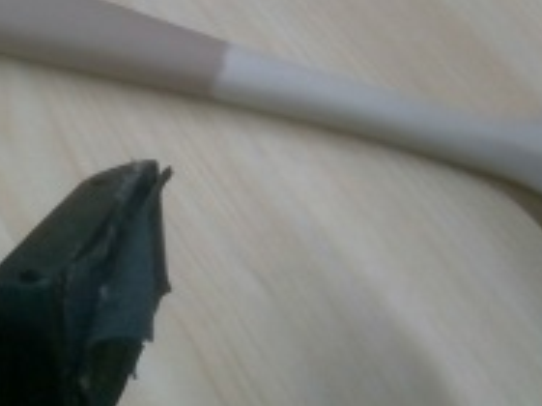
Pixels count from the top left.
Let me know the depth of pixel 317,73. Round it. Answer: Approx. 17cm
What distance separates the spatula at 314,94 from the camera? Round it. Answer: Approx. 17cm
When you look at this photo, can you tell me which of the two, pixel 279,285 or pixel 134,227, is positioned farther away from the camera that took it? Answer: Pixel 279,285
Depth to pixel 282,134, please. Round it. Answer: Approx. 17cm
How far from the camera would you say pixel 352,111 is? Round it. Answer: Approx. 17cm
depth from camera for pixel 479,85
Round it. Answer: Approx. 18cm
